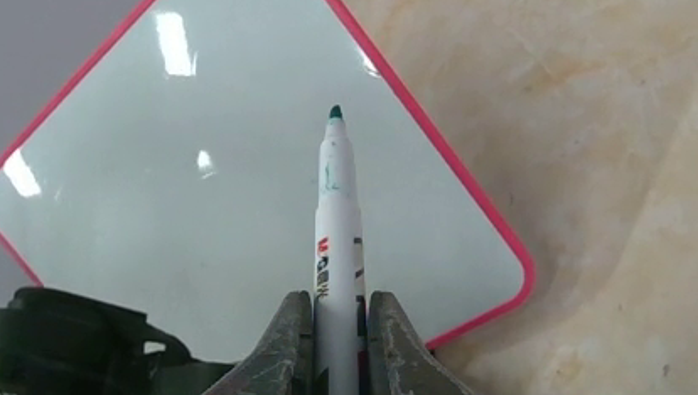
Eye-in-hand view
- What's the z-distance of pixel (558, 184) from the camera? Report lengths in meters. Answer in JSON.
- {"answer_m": 0.474}
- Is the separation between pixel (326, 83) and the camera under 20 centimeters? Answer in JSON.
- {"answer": false}
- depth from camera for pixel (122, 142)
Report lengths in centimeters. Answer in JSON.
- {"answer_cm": 48.6}
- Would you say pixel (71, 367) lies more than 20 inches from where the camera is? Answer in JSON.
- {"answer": false}
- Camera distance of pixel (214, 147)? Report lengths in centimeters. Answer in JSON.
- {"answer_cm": 46.1}
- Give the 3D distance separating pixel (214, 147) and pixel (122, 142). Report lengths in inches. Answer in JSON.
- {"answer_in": 2.8}
